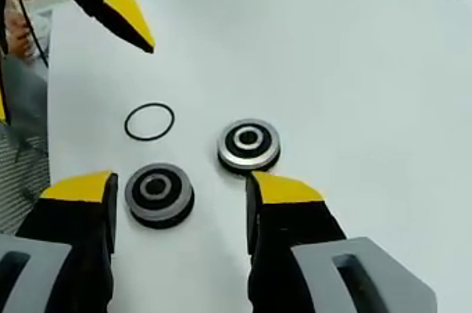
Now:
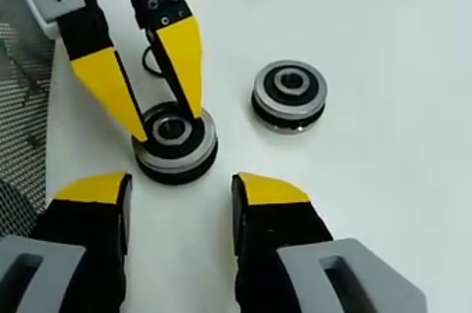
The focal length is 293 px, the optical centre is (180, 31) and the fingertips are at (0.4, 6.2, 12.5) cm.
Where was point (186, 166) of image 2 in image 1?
[170, 214]
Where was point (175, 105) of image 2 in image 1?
[156, 166]
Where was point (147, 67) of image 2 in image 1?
[130, 132]
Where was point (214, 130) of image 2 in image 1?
[189, 183]
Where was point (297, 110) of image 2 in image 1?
[255, 160]
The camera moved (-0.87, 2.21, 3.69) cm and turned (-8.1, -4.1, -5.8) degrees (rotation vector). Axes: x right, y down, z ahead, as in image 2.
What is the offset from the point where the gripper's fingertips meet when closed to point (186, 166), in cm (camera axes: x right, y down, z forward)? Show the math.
Match in image 1: (170, 214)
Lens distortion: too large to triangulate
Depth by eye ≈ 12.3 cm
Right of the camera ≈ 0.3 cm
Down from the camera ≈ 6.1 cm
From the fingertips = (right, down, depth) − fingertips = (0.3, 6.1, 12.3) − (0.4, 6.2, 12.5) = (-0.1, -0.1, -0.2) cm
Between the fingers? yes
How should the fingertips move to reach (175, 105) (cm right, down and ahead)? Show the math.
Match in image 1: (156, 166)
Lens distortion: too large to triangulate
Depth by eye ≈ 14.9 cm
Right of the camera = (x − centre x) × depth / focal length = (175 − 180) × 14.9 / 293 = -0.3 cm
Down from the camera = (y − centre y) × depth / focal length = (105 − 31) × 14.9 / 293 = 3.8 cm
From the fingertips = (right, down, depth) − fingertips = (-0.3, 3.8, 14.9) − (0.4, 6.2, 12.5) = (-0.7, -2.4, 2.4) cm
Between the fingers? no
